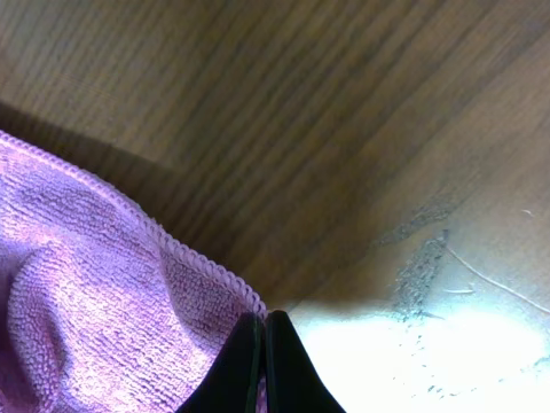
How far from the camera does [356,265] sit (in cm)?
11.2

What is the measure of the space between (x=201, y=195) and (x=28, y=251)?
66 millimetres

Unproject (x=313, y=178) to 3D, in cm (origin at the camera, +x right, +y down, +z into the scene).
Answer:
(1.1, -0.8, 11.1)

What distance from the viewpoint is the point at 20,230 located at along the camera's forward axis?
0.411 feet

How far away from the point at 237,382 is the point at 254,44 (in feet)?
0.30

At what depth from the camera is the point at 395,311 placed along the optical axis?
0.11m

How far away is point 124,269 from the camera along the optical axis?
0.12 meters

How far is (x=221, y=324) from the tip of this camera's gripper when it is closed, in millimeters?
25

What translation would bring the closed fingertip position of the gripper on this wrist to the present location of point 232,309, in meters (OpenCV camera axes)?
(-0.010, -0.003, 0.020)

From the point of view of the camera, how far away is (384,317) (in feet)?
0.37

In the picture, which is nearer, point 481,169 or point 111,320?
point 481,169

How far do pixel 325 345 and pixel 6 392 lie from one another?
4.42 inches

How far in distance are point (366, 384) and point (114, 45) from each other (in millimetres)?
135

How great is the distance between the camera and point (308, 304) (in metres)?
0.12

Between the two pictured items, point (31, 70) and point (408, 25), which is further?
point (31, 70)

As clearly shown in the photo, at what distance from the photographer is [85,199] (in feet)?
0.40

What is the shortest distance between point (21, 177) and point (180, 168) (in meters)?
0.06

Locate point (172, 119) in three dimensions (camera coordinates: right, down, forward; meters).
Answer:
(-0.033, -0.028, 0.118)

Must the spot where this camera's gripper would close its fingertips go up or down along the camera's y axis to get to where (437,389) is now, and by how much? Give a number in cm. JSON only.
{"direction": "down", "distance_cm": 2.0}

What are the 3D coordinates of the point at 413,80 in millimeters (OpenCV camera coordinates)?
(37, -34, 102)

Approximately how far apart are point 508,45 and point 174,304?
120 mm

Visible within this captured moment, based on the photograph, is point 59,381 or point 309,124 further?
point 59,381

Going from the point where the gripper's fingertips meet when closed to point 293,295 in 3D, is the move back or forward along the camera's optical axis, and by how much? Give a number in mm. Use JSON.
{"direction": "forward", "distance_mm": 22}

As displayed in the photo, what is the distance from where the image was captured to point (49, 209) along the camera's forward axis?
12.3 centimetres

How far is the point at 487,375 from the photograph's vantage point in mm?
108
